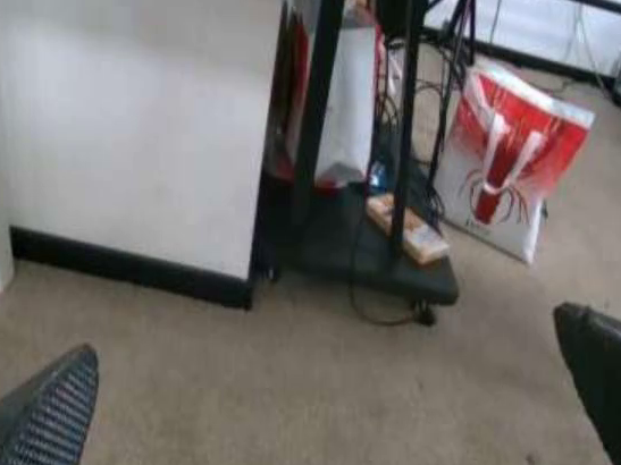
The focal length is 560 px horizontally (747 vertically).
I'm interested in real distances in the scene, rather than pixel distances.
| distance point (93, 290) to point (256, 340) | 11.7 inches. |
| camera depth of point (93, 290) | 37.6 inches. |
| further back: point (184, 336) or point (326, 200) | Point (326, 200). |
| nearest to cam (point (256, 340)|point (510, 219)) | Point (256, 340). |
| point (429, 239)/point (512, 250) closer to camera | Point (429, 239). |
